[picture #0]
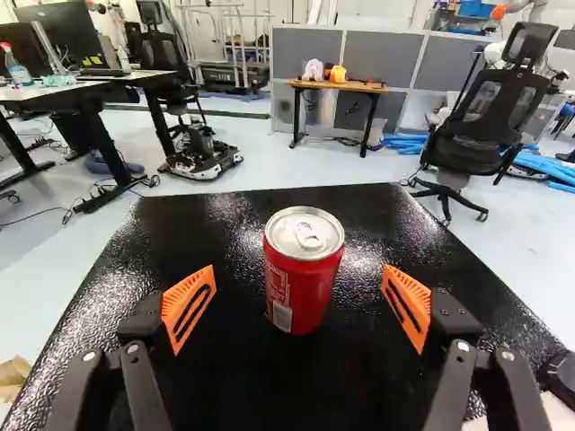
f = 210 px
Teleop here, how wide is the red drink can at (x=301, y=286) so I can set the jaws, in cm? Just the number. 5
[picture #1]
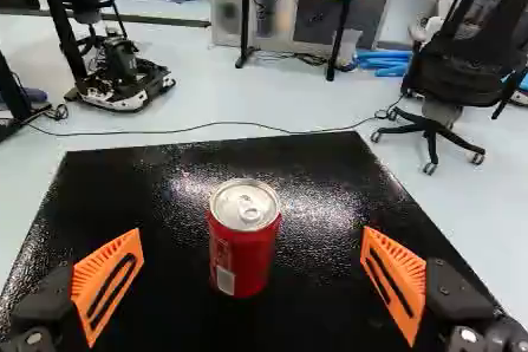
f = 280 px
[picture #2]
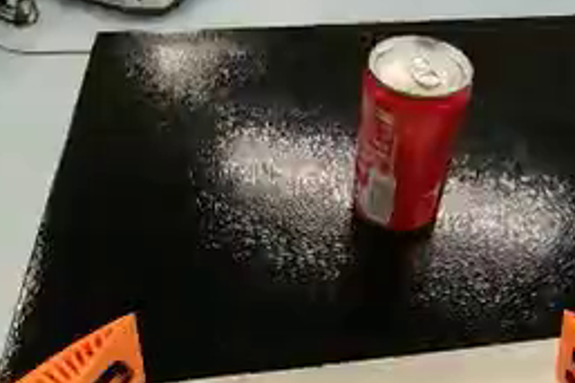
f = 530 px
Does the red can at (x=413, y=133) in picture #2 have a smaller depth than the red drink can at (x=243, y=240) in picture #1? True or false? false
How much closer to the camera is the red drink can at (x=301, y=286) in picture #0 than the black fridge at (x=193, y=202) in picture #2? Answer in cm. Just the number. 20
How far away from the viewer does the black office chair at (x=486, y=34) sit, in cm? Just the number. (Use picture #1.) 131
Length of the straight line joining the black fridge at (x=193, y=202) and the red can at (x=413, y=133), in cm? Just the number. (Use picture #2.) 15
